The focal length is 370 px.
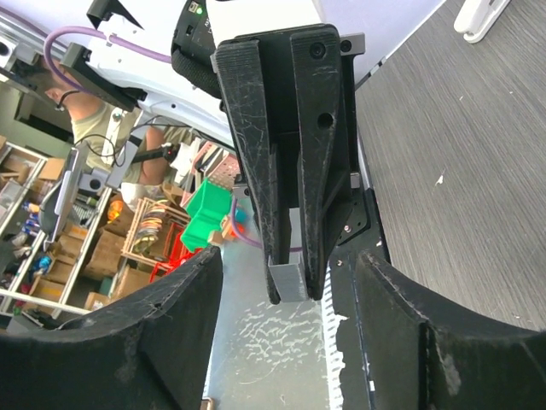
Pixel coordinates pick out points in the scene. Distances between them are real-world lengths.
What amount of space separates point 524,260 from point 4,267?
412.4 cm

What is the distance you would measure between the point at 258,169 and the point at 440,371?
0.13m

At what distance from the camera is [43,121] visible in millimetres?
4115

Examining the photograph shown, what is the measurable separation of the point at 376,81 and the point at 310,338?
465 mm

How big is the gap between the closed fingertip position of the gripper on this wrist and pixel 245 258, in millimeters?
683

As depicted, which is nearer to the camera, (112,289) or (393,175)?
(393,175)

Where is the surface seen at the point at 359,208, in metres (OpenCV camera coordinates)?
(0.132, 0.006, 0.552)

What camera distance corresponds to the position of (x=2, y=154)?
12.626 ft

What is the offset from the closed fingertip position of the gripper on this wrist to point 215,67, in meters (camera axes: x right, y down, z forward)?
(-0.034, -0.087, 0.035)

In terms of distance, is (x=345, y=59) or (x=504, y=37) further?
(x=504, y=37)

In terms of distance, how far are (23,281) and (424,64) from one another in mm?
3898

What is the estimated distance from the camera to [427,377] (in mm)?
66

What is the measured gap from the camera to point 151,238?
3.48m

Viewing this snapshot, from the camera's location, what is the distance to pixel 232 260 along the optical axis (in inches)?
34.20

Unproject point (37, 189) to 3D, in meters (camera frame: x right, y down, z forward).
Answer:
(-2.361, -0.157, 3.833)

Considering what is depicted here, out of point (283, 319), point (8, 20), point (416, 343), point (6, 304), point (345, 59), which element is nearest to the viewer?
point (416, 343)

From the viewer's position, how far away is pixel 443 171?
17.94 inches

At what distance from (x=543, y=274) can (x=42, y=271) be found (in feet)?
13.15

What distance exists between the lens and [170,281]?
10.4 centimetres

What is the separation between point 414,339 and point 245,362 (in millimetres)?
633

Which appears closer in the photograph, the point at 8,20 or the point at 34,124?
the point at 8,20

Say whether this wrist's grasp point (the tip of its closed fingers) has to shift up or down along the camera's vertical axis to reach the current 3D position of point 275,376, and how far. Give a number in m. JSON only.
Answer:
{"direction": "down", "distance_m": 0.243}

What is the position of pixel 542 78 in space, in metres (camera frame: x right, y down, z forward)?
(0.299, -0.141, 0.389)

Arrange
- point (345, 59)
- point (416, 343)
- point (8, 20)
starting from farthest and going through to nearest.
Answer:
point (8, 20), point (345, 59), point (416, 343)

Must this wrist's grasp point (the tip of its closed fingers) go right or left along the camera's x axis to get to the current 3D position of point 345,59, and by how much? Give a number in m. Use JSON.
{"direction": "right", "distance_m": 0.030}

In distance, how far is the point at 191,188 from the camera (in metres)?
1.17

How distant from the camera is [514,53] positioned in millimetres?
434
